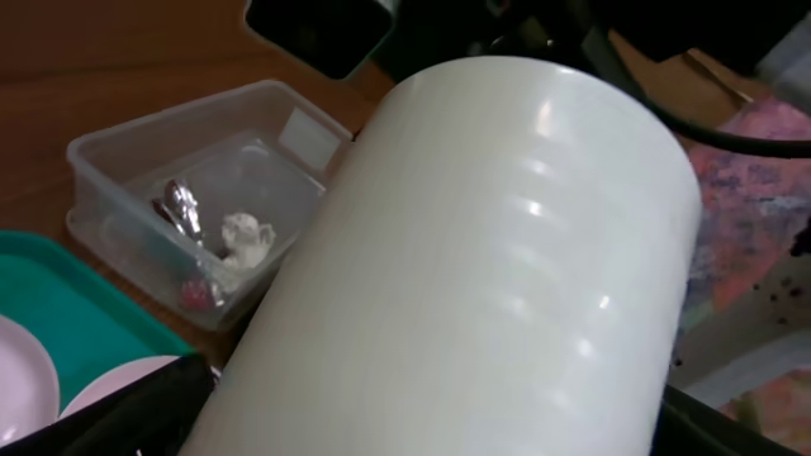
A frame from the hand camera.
1. To center the plate at <29, 380> on the gripper's axis, what sideways and vertical motion is required? Use a full sentence.
Lining up the fingers on the plate at <29, 380> means moving them 26.6 cm left and 15.1 cm down.
2. I need the approach-axis distance from the fingertips to the plate at <29, 380>. Use a full sentence.
Counting only the direction the gripper points, the plate at <29, 380> is ahead of the jaw tips by 14.1 cm.
